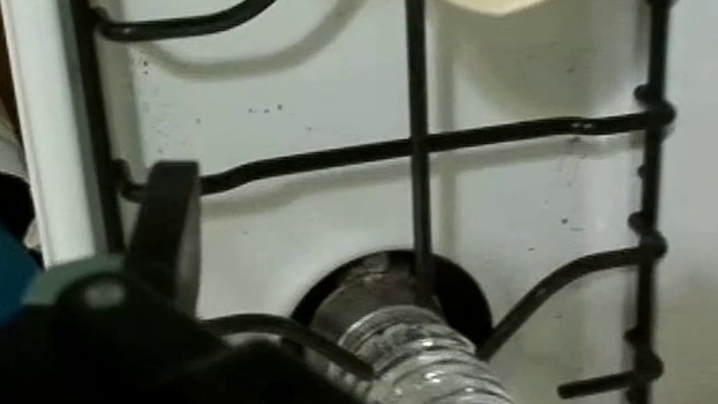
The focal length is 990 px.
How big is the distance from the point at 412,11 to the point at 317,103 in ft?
0.17

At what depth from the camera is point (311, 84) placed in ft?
1.30

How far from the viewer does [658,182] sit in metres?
0.45

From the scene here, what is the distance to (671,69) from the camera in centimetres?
42.1

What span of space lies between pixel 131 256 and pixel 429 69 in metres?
0.29

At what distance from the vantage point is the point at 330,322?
448mm

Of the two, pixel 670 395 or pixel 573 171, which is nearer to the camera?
pixel 573 171

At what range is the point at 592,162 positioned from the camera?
0.45 metres

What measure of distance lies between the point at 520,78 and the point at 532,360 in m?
0.14

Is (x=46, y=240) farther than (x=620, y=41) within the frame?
No

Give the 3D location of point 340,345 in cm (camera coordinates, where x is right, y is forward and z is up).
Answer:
(-0.9, 44.6, -6.2)

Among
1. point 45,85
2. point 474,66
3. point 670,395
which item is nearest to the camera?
point 45,85

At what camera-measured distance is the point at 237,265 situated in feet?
1.38

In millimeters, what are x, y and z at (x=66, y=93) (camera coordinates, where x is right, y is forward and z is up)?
(-105, 345, 39)

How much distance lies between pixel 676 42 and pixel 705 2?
0.77 inches

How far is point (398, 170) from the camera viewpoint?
0.42m

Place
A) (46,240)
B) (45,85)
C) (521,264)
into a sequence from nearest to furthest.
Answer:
1. (45,85)
2. (46,240)
3. (521,264)

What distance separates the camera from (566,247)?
463mm

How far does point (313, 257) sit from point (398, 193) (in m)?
0.05

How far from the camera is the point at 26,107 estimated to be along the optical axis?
349 mm

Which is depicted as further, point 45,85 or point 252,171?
point 252,171

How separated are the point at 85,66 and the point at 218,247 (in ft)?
0.34

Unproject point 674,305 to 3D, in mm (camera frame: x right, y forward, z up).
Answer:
(145, 482, -46)
